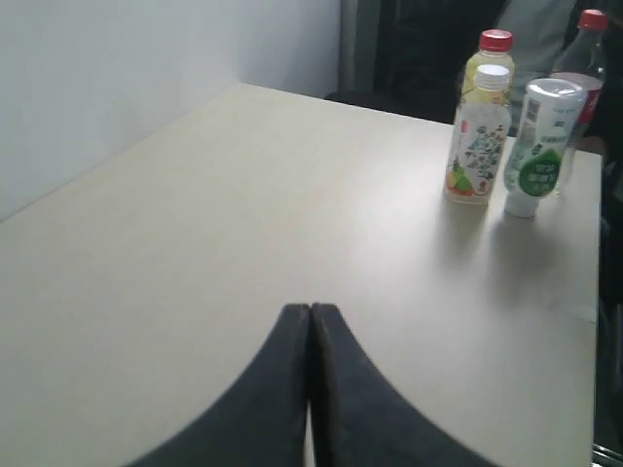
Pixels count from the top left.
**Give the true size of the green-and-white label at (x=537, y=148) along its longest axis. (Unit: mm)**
about 111 millimeters

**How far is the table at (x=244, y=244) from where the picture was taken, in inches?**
about 23.9 inches

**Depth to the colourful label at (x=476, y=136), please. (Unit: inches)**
about 23.5 inches

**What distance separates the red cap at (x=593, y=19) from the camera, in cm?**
about 54.5 centimeters

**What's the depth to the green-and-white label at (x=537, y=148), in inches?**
about 22.3 inches

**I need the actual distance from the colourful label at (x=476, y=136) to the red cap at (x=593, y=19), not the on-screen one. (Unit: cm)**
about 17.5 centimeters

